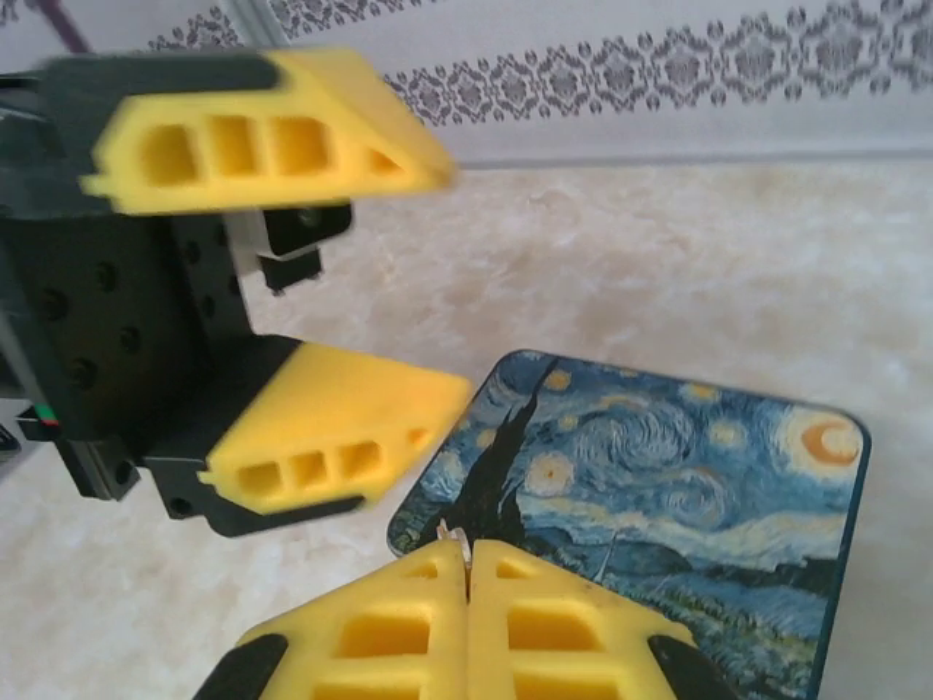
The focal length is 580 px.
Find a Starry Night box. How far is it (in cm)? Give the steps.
Location: (704, 502)
Endpoints: (422, 477), (844, 565)
Apparent size = √((844 − 422)² + (565 − 477)²) = 431 px
Real size ≈ 17.2 cm
Depth = focal length × real size ÷ apparent size = 580 × 17.2 ÷ 431 = 23.1 cm
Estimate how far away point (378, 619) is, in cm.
7.2
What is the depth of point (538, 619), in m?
0.072
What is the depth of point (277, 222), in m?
0.193
